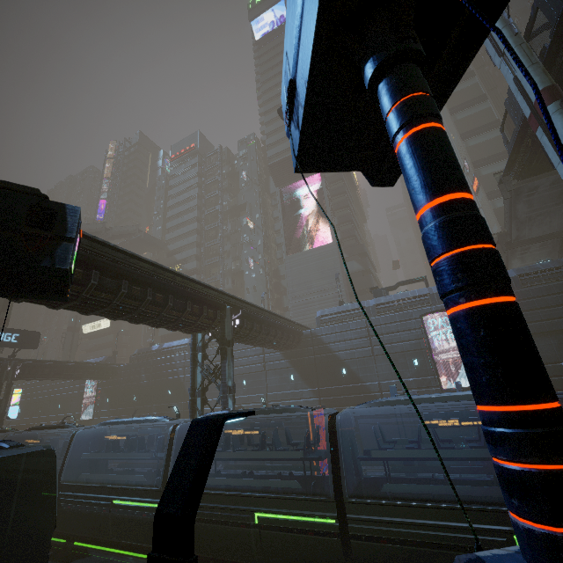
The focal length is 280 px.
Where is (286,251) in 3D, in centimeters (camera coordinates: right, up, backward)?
(86, 539, -4997)

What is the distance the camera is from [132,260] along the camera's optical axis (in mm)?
13031

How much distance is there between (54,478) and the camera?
1031 centimetres

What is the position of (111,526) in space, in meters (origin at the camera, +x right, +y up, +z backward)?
(-8.40, -12.10, -13.90)

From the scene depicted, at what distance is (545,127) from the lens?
14.9 meters

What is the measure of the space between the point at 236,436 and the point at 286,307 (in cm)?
3649

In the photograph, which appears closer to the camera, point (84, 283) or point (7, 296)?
point (7, 296)

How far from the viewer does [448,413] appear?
1106 centimetres

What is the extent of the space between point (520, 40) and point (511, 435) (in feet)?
79.4

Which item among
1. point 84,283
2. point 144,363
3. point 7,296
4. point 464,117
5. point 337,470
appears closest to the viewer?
point 7,296

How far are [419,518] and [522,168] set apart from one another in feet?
83.4

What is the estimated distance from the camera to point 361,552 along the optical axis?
30.0 feet

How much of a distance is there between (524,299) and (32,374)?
5120 cm

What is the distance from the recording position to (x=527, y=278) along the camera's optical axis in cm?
2402

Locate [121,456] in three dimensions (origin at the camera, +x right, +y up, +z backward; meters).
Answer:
(-8.50, -9.30, -14.99)

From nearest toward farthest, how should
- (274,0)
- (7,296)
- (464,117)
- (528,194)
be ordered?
(7,296) → (528,194) → (464,117) → (274,0)

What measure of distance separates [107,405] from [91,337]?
34346 millimetres

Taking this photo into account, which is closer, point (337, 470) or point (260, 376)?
point (337, 470)

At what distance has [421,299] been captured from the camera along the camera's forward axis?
27203mm

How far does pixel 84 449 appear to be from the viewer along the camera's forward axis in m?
17.4

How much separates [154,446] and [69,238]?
652 inches

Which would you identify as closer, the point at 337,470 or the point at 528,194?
the point at 337,470

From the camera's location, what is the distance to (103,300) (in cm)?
1231
